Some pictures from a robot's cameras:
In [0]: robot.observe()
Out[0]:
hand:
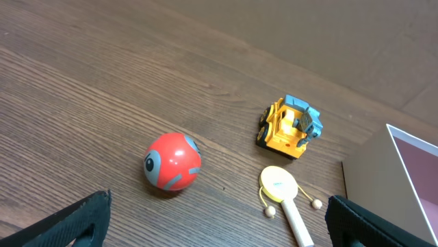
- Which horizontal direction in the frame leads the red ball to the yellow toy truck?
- Right
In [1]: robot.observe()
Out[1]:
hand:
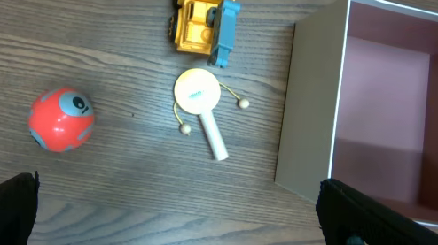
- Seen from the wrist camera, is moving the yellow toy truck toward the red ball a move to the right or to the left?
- Left
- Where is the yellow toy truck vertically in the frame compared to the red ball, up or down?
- Up
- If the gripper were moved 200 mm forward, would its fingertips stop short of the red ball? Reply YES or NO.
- NO
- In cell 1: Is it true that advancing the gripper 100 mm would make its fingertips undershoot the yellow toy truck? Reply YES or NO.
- YES
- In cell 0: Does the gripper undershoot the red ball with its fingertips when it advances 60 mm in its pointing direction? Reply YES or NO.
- YES
